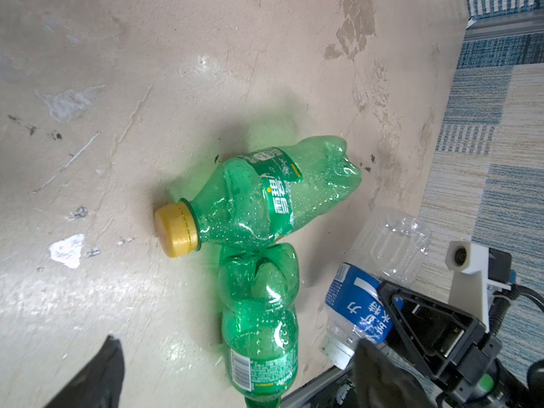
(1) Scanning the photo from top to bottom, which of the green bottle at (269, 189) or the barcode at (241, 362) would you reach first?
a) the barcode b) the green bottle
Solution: b
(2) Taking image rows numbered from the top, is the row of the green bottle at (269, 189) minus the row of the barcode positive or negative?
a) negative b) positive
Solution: a
